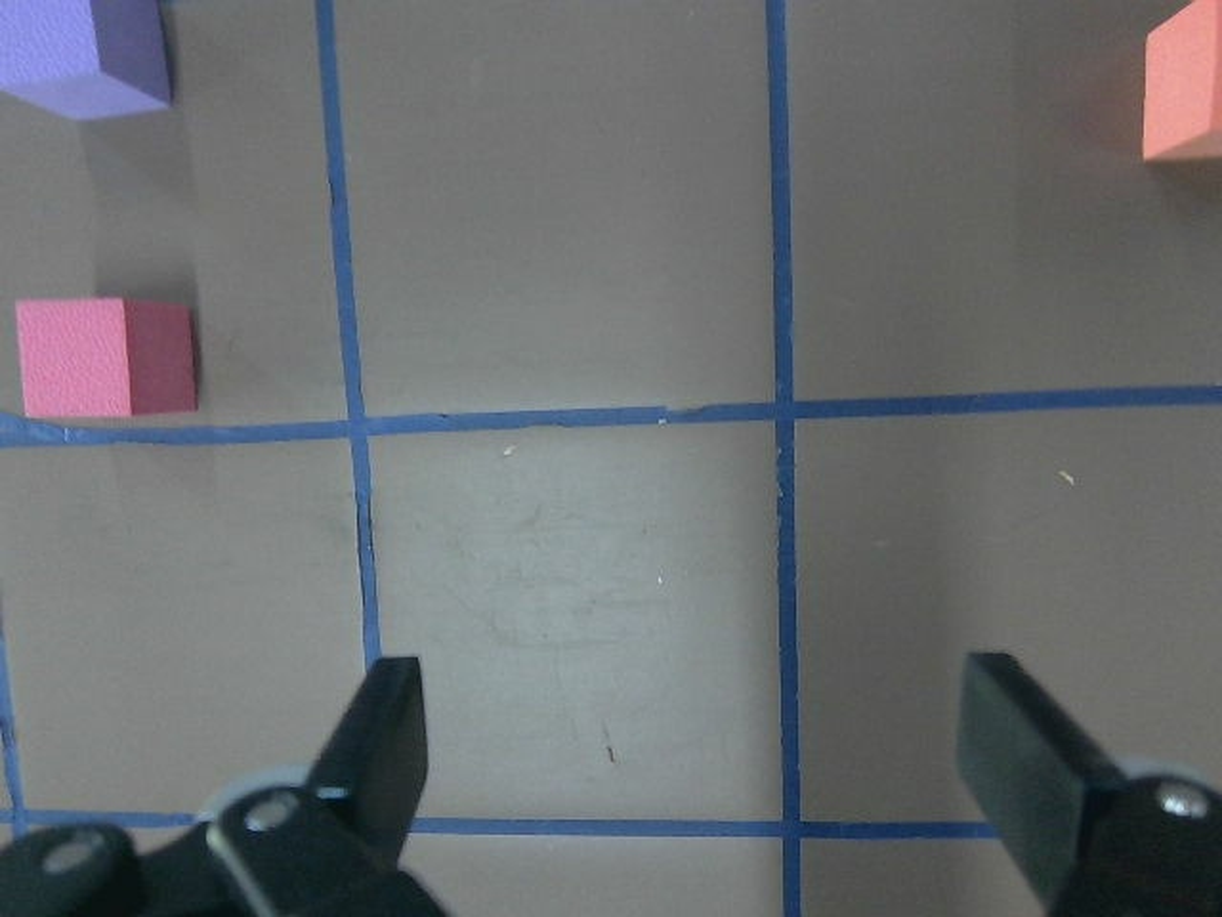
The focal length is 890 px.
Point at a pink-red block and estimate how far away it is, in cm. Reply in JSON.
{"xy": [100, 358], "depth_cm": 45.6}
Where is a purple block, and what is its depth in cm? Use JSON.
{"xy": [83, 58], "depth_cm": 43.2}
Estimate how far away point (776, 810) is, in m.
0.512
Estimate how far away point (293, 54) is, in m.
0.485
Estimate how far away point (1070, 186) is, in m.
0.456
